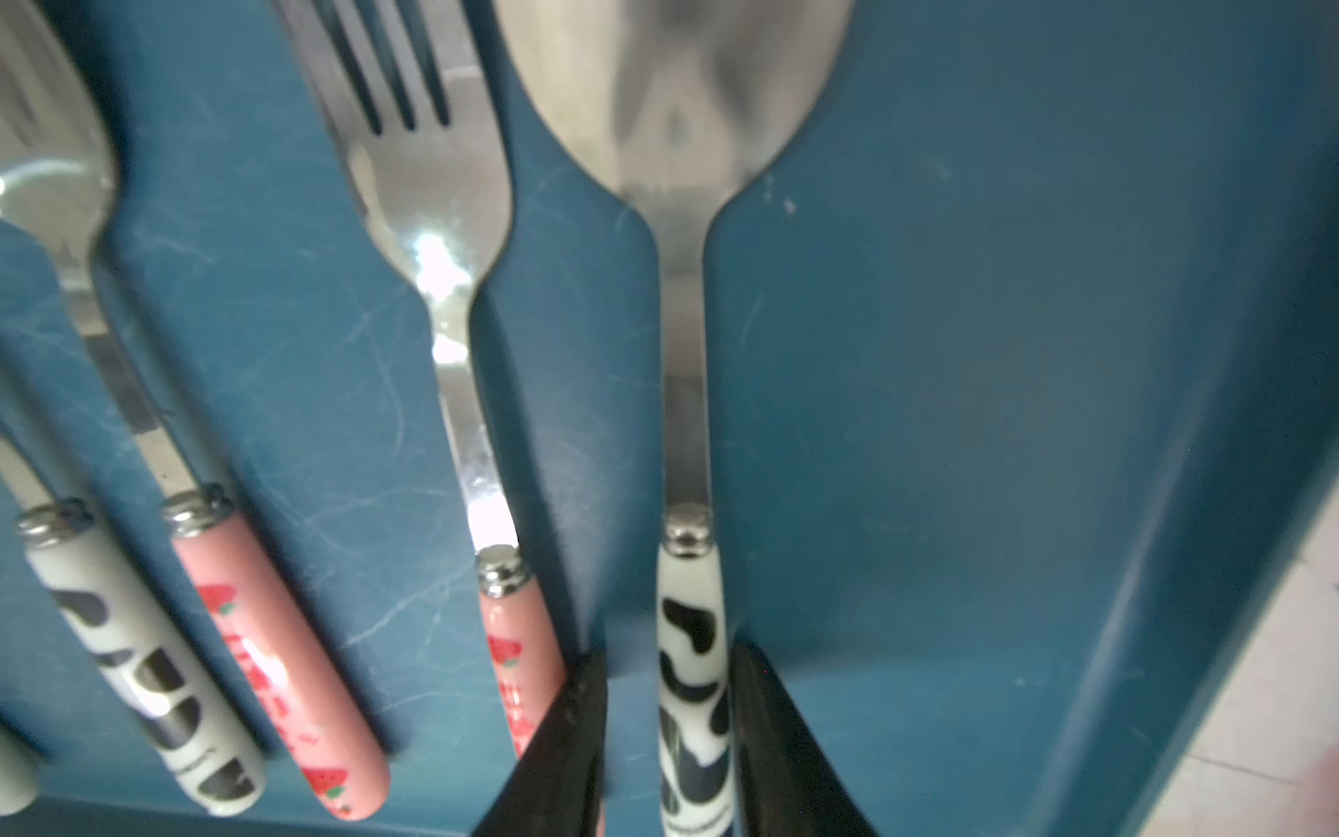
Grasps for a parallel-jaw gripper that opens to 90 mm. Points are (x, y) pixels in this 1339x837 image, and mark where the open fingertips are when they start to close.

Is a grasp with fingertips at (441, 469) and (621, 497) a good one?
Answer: No

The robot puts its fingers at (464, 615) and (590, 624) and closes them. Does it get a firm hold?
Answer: Yes

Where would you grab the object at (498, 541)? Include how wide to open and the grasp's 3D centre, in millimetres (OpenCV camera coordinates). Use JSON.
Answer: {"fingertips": [[416, 619], [637, 617]], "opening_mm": 48, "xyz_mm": [-29, 40, 97]}

